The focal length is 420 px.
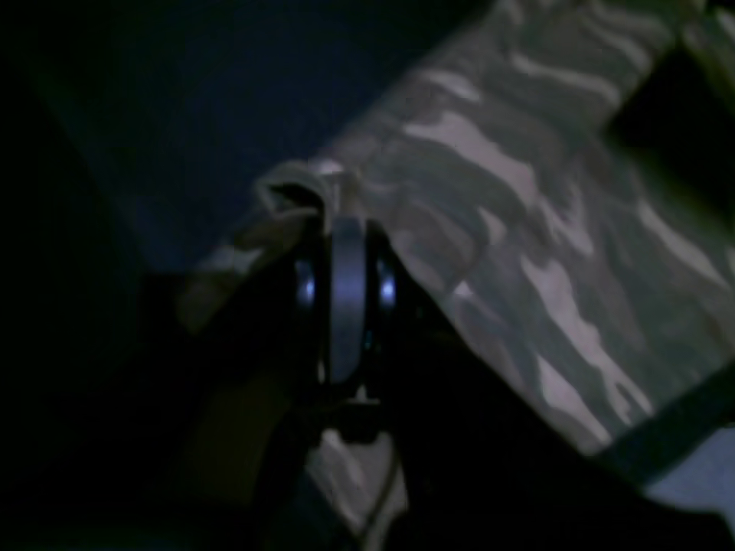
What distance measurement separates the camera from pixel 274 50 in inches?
8.74

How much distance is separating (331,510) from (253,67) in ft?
0.76

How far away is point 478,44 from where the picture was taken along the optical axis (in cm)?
21.9

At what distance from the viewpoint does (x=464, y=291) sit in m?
0.21

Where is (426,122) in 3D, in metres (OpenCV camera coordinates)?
(0.030, -0.079, 0.218)

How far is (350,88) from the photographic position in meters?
0.22

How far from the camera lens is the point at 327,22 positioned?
0.22m

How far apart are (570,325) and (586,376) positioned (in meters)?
0.03

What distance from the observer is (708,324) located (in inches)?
8.24

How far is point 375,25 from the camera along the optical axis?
224 millimetres

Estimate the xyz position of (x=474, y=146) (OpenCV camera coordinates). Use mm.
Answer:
(54, -66, 217)

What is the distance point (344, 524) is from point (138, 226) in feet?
0.61

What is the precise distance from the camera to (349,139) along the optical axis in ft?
0.71

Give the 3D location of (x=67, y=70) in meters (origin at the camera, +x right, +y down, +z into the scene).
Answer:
(-0.166, -0.114, 0.218)

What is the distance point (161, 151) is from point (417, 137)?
0.446 ft

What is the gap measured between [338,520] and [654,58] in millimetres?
287

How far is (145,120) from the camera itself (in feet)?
0.71

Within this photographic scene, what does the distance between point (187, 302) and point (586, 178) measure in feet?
0.70
